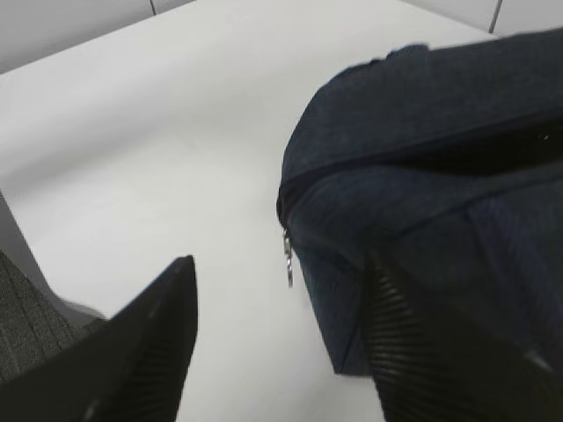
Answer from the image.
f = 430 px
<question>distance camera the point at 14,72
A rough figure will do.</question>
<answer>602 mm.</answer>
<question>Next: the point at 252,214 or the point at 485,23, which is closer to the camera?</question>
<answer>The point at 252,214.</answer>
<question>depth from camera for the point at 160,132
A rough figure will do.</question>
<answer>490 mm.</answer>
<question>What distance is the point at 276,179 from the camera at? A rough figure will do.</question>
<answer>425 mm.</answer>
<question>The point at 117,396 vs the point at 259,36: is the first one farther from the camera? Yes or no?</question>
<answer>No.</answer>
